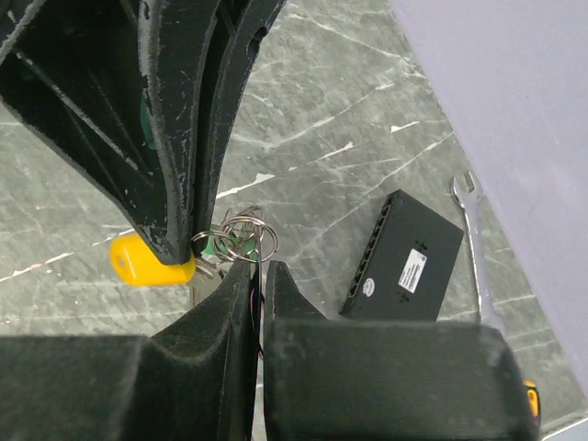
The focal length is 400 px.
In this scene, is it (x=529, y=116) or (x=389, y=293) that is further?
(x=529, y=116)

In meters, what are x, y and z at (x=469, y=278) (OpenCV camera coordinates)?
(0.217, 0.072, 0.502)

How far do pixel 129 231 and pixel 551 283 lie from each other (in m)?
0.515

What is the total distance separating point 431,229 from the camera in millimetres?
468

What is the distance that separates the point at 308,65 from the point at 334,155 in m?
0.118

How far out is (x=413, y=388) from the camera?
31mm

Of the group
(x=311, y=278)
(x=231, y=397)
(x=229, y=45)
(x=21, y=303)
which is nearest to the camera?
(x=231, y=397)

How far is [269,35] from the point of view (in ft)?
1.567

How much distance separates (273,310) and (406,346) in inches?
2.43

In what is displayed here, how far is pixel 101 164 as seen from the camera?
130 mm

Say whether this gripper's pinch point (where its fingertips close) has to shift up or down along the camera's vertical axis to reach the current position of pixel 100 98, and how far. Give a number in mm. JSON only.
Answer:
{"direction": "up", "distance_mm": 53}

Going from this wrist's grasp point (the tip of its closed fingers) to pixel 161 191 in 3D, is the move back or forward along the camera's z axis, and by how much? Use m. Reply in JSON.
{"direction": "back", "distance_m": 0.027}

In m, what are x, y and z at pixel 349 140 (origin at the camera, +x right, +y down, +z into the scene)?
(0.067, -0.097, 0.486)

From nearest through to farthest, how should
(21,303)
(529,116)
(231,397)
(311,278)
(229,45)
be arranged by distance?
(231,397) → (229,45) → (21,303) → (311,278) → (529,116)

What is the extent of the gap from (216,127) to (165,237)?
4.2cm

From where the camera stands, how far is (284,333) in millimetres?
36

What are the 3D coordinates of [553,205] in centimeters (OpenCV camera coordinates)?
(30.7, -1.8, 48.0)

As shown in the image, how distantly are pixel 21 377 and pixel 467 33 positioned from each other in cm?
56.4

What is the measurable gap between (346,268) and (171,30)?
15.29 inches

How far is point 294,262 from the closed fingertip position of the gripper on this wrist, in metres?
0.280

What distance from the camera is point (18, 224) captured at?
342 millimetres

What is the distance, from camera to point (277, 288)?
10.8 cm

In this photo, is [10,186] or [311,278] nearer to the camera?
[10,186]

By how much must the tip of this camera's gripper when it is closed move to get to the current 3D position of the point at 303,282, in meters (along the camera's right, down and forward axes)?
(0.021, 0.048, 0.277)

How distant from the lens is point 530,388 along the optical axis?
1.571 ft

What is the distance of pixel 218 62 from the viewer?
0.337ft
